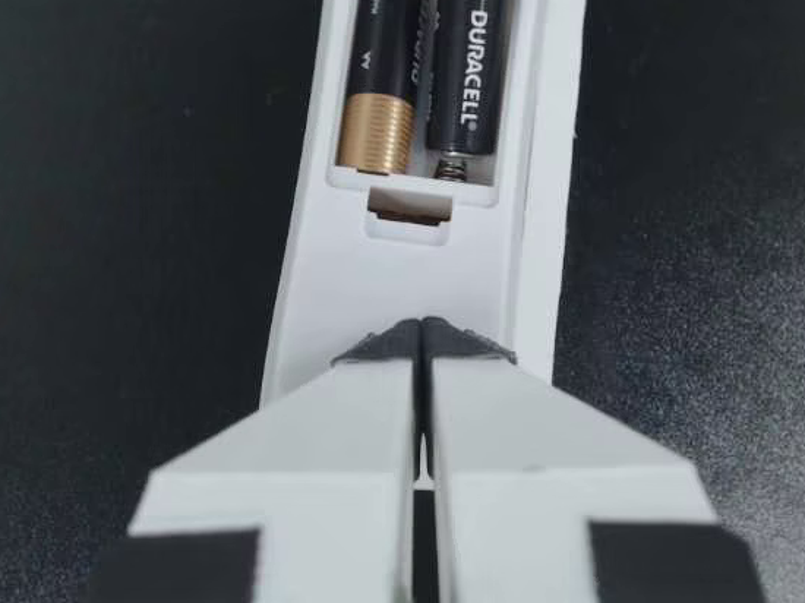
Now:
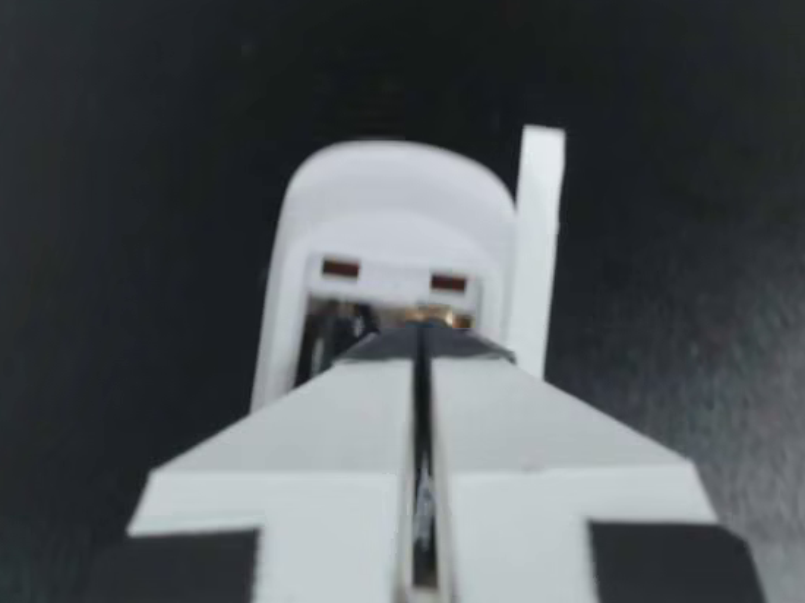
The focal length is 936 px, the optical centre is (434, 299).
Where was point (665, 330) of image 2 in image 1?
out of view
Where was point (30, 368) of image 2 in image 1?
[110, 22]
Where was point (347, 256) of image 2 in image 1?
out of view
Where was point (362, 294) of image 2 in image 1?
out of view
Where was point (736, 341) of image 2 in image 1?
[763, 11]
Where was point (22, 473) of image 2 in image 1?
[105, 115]
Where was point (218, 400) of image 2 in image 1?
[283, 53]
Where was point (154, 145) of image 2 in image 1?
out of view
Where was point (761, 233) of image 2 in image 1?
out of view
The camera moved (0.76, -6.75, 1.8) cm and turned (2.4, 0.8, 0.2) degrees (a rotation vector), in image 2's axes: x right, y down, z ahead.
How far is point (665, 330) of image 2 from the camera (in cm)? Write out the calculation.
Match in image 1: out of view, so can't triangulate
Depth ≈ 20.2 cm
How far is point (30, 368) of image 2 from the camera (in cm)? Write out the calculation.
Match in image 1: (110, 22)
Lens distortion: small
Without the rotation = (110, 22) rotated by (-2.4, -0.8, -0.2) degrees = (98, 64)
Shift in y = 64 - 368 = -304 px
Pixels from centre = 64 - 299 = -235 px
Depth = (focal length · move down - pixels from centre · move ahead) / shift = (936 · (-6.75) - (-235) · 1.8) / (-304) = (-6318 - (-423)) / (-304) = -5895 / (-304) = 19.4 cm
